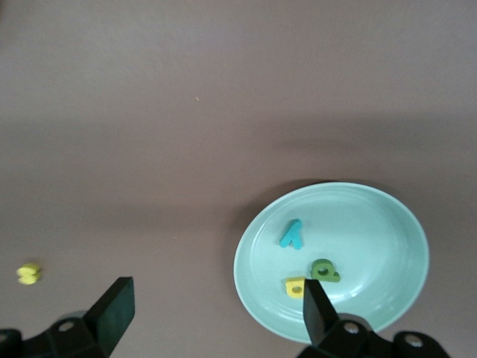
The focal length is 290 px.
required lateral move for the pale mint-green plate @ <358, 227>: right
